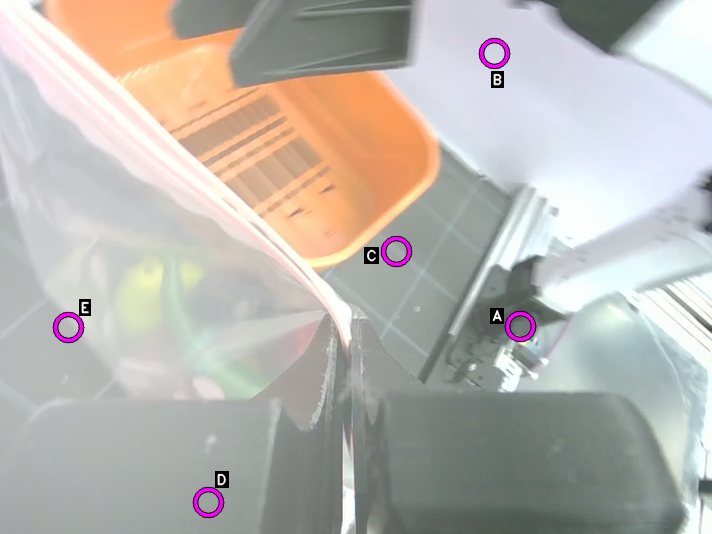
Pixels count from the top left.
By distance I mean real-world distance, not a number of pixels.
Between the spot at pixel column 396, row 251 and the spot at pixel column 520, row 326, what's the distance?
0.200 m.

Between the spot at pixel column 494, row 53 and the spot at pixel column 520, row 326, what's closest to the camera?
The spot at pixel column 520, row 326.

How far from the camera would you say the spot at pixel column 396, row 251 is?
0.647 m.

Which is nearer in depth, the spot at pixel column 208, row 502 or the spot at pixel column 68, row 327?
The spot at pixel column 208, row 502.

